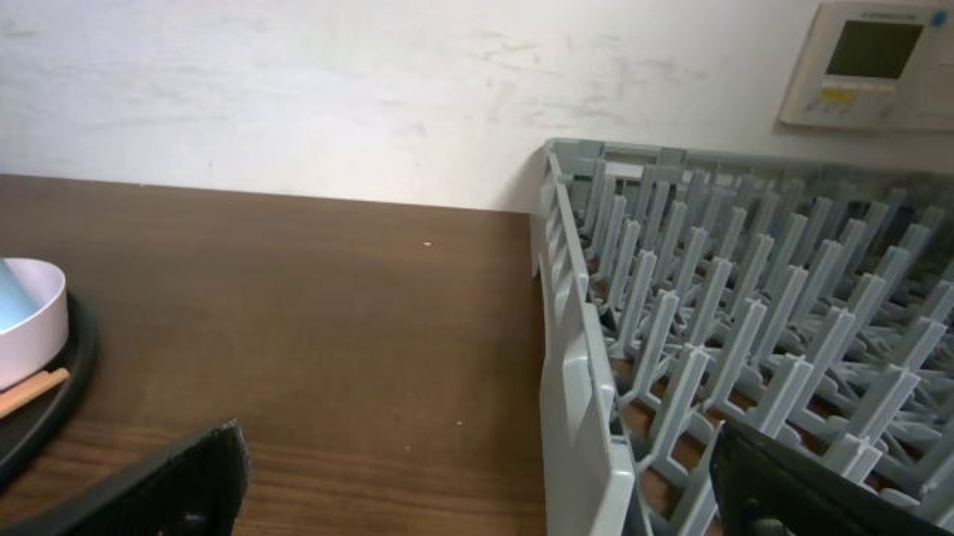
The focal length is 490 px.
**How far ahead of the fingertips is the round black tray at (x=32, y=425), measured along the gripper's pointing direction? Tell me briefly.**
14.8 cm in the pointing direction.

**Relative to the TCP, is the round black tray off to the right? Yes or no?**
no

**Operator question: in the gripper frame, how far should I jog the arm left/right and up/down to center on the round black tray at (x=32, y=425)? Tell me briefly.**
Move 26.5 cm to the left and 13.5 cm down.

